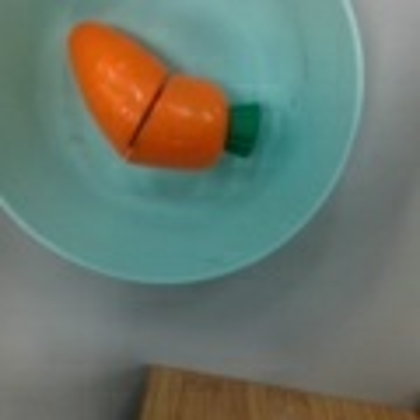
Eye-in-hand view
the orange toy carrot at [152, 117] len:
60 millimeters
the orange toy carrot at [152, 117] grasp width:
33 millimeters
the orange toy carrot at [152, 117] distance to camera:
185 millimeters
